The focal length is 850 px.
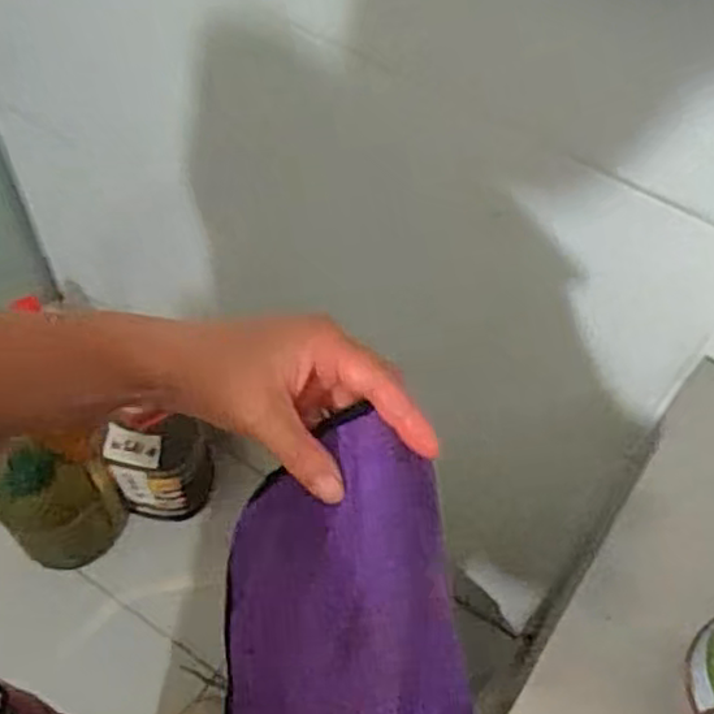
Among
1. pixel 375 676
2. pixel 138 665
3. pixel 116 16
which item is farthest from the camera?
pixel 138 665

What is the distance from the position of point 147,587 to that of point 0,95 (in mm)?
693

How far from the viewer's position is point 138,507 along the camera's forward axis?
1.25 metres

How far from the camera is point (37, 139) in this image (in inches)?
40.72

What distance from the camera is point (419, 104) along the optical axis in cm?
68.2

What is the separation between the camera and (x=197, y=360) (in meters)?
0.39

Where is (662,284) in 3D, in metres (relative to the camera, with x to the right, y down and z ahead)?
(0.231, -0.054, 0.649)

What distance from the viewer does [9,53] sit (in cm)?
92.8

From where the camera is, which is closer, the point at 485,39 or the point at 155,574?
the point at 485,39

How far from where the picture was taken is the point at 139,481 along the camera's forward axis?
1153 mm

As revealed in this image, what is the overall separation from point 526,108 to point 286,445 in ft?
1.16

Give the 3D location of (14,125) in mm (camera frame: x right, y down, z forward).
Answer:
(-406, -273, 1021)

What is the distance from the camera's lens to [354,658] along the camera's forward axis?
1.185 feet

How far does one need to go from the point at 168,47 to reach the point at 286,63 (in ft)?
0.46

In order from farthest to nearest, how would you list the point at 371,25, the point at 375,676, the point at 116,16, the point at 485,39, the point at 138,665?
1. the point at 138,665
2. the point at 116,16
3. the point at 371,25
4. the point at 485,39
5. the point at 375,676

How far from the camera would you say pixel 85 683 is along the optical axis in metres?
1.16

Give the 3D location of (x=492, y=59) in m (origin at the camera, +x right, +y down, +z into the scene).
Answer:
(0.093, -0.205, 0.601)

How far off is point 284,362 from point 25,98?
749mm

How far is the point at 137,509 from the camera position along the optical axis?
125.1cm

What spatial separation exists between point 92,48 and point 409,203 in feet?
1.19

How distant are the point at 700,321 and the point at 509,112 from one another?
0.701 ft

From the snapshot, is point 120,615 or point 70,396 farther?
point 120,615

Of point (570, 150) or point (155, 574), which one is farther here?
point (155, 574)
